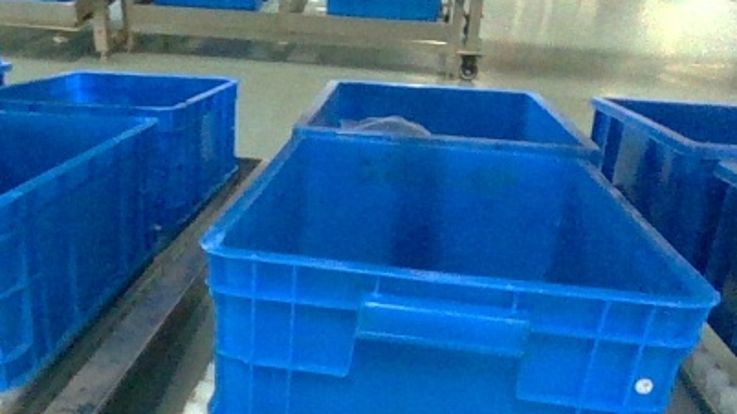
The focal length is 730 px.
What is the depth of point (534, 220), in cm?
83.6
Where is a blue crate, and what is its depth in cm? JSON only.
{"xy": [442, 312], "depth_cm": 44.8}
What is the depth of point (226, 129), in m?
1.232
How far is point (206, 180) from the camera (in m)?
1.127
